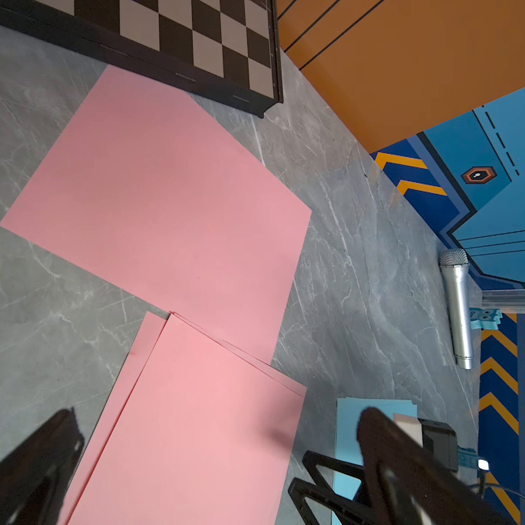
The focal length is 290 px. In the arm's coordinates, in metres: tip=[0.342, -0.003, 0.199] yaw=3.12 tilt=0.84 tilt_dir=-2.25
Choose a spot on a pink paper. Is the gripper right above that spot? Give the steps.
Pink paper: pixel (148, 199)
Where the gripper would land: (97, 354)
Offset right in the image ≈ 0.039 m
Offset up in the image ≈ 0.134 m
Image right, in the arm's axes = (cos(yaw), sin(yaw)) = (cos(3.12), sin(3.12)) = (-1.000, 0.022)
Image up, in the arm's axes = (-sin(yaw), cos(yaw)) = (-0.022, -1.000)
Move = offset right · image right + offset up · image up = 0.039 · (-1.000, 0.022) + 0.134 · (-0.022, -1.000) = (-0.042, -0.133) m
New position = tip + move = (0.342, -0.003) + (-0.042, -0.133) = (0.300, -0.136) m
Distance to move = √((-0.042)² + (-0.133)²) = 0.139 m
Lined up (within 0.02 m)? 0.139 ≥ 0.02, so no
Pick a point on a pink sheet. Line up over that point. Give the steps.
Pink sheet: pixel (152, 323)
Where the gripper would land: (97, 354)
Offset right in the image ≈ 0.047 m
Offset up in the image ≈ 0.023 m
Image right, in the arm's axes = (cos(yaw), sin(yaw)) = (cos(3.12), sin(3.12)) = (-1.000, 0.022)
Image up, in the arm's axes = (-sin(yaw), cos(yaw)) = (-0.022, -1.000)
Move = offset right · image right + offset up · image up = 0.047 · (-1.000, 0.022) + 0.023 · (-0.022, -1.000) = (-0.048, -0.022) m
New position = tip + move = (0.342, -0.003) + (-0.048, -0.022) = (0.294, -0.025) m
Distance to move = √((-0.048)² + (-0.022)²) = 0.053 m
Lined up before the move (within 0.02 m)? 0.053 ≥ 0.02, so no
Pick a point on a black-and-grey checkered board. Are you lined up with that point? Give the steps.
Black-and-grey checkered board: pixel (213, 33)
Where the gripper would land: (97, 354)
Offset right in the image ≈ 0.087 m
Offset up in the image ≈ 0.299 m
Image right, in the arm's axes = (cos(yaw), sin(yaw)) = (cos(3.12), sin(3.12)) = (-1.000, 0.022)
Image up, in the arm's axes = (-sin(yaw), cos(yaw)) = (-0.022, -1.000)
Move = offset right · image right + offset up · image up = 0.087 · (-1.000, 0.022) + 0.299 · (-0.022, -1.000) = (-0.094, -0.297) m
New position = tip + move = (0.342, -0.003) + (-0.094, -0.297) = (0.248, -0.300) m
Distance to move = √((-0.094)² + (-0.297)²) = 0.312 m
Lined up (within 0.02 m)? 0.312 ≥ 0.02, so no
